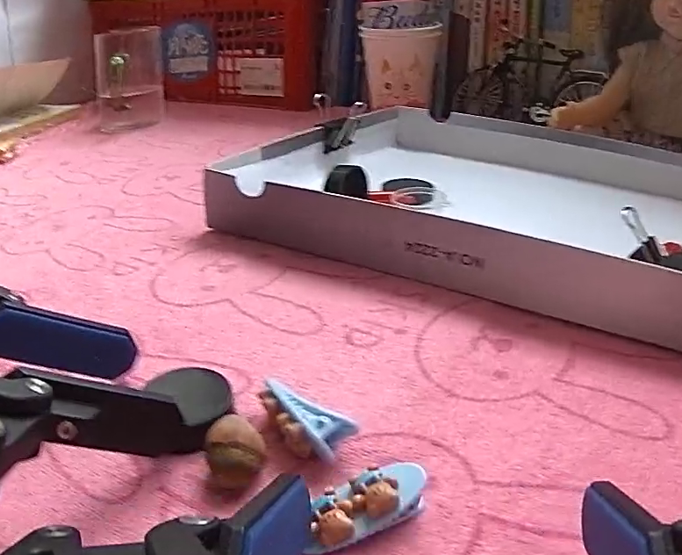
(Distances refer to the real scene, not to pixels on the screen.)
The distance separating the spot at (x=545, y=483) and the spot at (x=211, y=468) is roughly 10 cm.
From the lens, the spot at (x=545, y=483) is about 18 cm away.
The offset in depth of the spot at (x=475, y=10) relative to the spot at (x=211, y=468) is 44 cm.
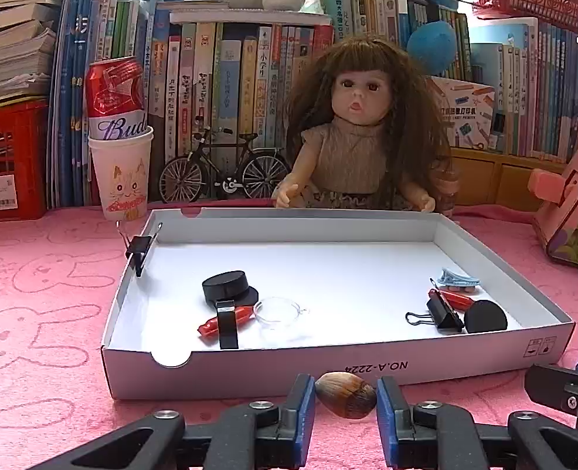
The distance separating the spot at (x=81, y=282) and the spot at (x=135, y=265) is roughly 7 cm.
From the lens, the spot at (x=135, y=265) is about 32 cm away.
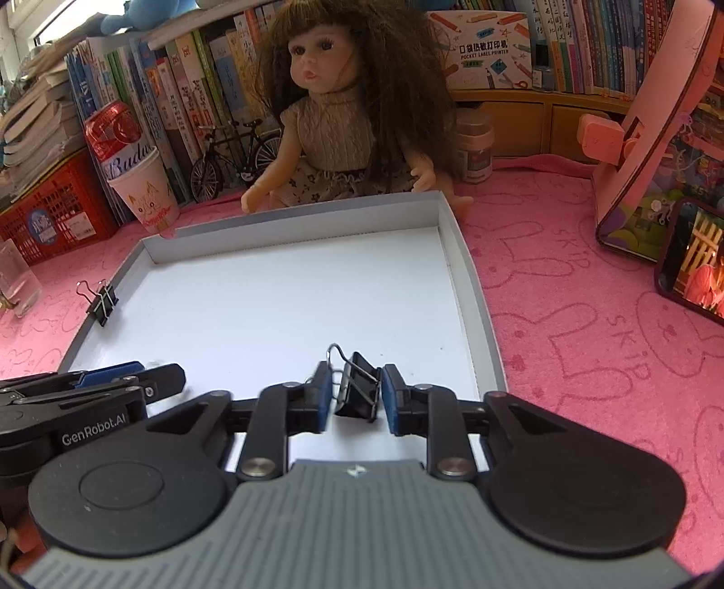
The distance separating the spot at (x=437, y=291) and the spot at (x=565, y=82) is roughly 33 cm.
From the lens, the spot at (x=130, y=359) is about 22 cm away.
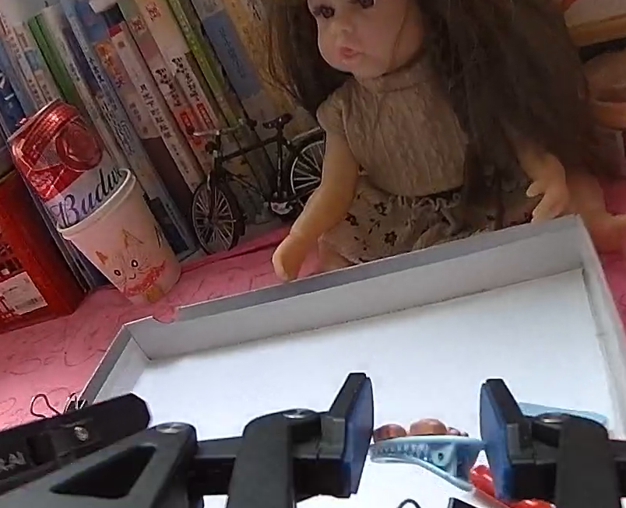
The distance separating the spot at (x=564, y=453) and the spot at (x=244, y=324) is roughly 29 cm.
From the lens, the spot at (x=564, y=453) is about 8 cm away.
